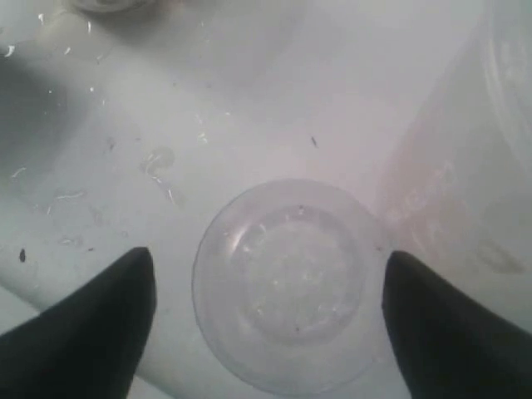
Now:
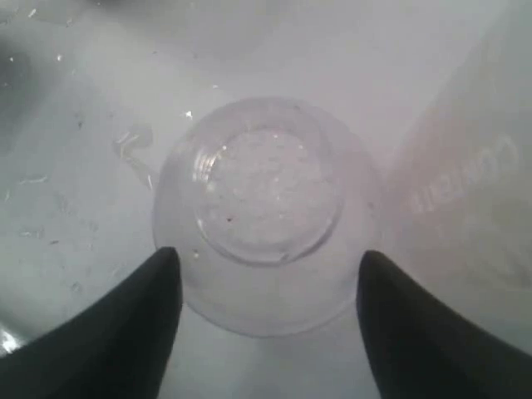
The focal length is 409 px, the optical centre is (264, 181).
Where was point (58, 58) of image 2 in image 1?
[91, 90]
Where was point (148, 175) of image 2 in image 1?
[170, 190]
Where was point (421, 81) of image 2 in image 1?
[405, 107]
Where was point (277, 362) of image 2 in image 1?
[282, 349]
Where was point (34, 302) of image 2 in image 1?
hidden
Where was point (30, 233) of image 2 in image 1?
[70, 241]
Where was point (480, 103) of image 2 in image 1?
[456, 125]
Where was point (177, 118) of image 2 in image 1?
[194, 141]
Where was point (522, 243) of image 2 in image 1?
[492, 245]
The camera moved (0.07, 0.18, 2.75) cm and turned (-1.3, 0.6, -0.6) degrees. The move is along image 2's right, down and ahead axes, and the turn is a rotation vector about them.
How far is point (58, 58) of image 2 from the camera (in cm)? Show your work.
In image 1: (91, 90)
Lens distortion: small
Without the rotation = (91, 90) rotated by (1.3, -0.6, 0.6) degrees = (86, 78)
Parallax in x = 86 - 58 = 28 px
Pixels from centre = 86 - 264 = -178 px
Depth = (focal length * move right - pixels from centre * move ahead) / parallax = (409 * 0.07 - (-178) * 2.75) / 28 = (28.63 - (-489.5)) / 28 = 518.13 / 28 = 18.5 cm
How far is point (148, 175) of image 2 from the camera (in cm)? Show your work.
In image 1: (170, 190)
Lens distortion: small
Without the rotation = (170, 190) rotated by (1.3, -0.6, 0.6) degrees = (165, 180)
Parallax in x = 165 - 148 = 17 px
Pixels from centre = 165 - 264 = -99 px
Depth = (focal length * move right - pixels from centre * move ahead) / parallax = (409 * 0.07 - (-99) * 2.75) / 17 = (28.63 - (-272.25)) / 17 = 300.88 / 17 = 17.7 cm
